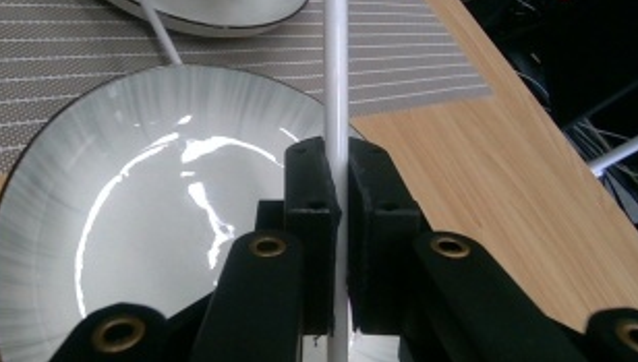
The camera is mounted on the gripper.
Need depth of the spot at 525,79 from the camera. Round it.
I'd say 189 centimetres.
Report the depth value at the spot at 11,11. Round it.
Its depth is about 22 centimetres.
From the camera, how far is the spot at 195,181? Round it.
I'd say 21 centimetres.
